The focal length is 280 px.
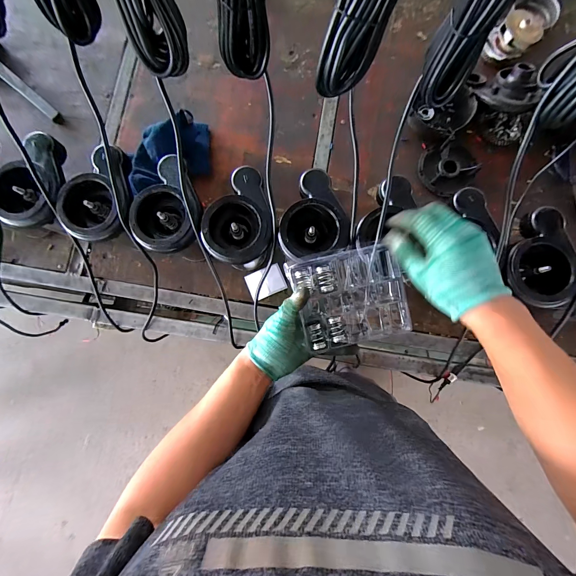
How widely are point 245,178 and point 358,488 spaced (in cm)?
46.0

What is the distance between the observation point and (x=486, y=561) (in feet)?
0.556

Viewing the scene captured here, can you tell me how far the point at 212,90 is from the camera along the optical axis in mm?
727

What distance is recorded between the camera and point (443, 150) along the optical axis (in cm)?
65.3

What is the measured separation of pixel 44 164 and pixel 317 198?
49.2 cm

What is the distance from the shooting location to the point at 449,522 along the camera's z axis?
0.191m

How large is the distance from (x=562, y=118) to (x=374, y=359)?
47.0cm

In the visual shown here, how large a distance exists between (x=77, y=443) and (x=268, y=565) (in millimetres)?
1581

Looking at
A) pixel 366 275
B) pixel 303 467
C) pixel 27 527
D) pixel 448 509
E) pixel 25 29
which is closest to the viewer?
pixel 448 509

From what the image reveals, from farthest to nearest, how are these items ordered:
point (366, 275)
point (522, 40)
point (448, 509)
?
point (522, 40) > point (366, 275) > point (448, 509)

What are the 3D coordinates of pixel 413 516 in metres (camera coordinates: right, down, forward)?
(0.086, 0.158, 0.196)

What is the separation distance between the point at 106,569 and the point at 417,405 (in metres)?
1.305

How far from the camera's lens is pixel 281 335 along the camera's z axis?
38.9 cm

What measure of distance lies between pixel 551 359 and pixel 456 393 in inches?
47.38

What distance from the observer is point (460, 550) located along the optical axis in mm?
174

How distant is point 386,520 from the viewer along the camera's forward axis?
19.4 cm

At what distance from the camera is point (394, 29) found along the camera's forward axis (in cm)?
71.9

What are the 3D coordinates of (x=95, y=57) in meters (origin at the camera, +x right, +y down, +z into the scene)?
(-0.492, -0.590, 0.727)

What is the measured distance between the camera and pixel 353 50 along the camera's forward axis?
1.033 ft

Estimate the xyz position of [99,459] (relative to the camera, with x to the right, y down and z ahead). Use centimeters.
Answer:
(-86.9, 79.0, 130.6)

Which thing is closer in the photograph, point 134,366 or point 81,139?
point 81,139

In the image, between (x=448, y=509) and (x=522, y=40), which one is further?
(x=522, y=40)

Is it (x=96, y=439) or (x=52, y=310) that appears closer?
(x=52, y=310)
